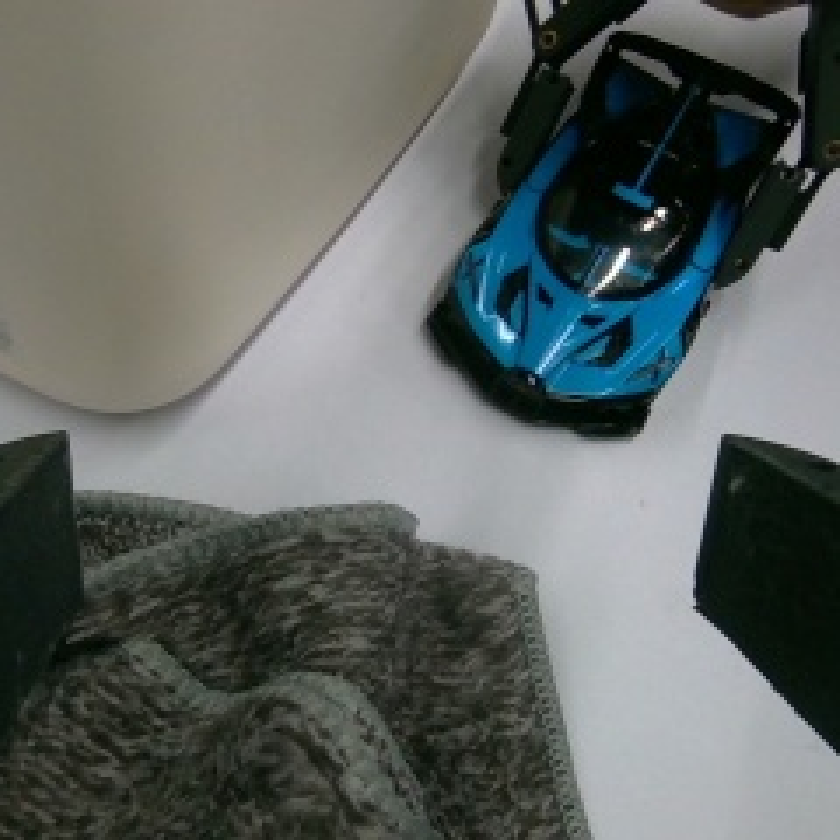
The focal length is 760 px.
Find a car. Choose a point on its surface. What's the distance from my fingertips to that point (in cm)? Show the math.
Where the fingertips would meet: at (386, 471), depth ~ 11.4 cm
Car: at (572, 306), depth ~ 21.1 cm
Forward = object depth - fingertip depth = 21.1 - 11.4 = 9.7 cm
Right of the fingertips ~ 6.0 cm
Down from the fingertips ~ -3.9 cm
Total distance = sqrt(forward**2 + right**2 + down**2) = sqrt(9.7**2 + 6.0**2 + (-3.9)**2) = 12.1 cm
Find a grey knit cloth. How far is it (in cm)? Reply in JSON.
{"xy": [299, 687], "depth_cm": 12.8}
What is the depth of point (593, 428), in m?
0.213
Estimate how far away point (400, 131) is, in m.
0.247
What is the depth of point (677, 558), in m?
0.195
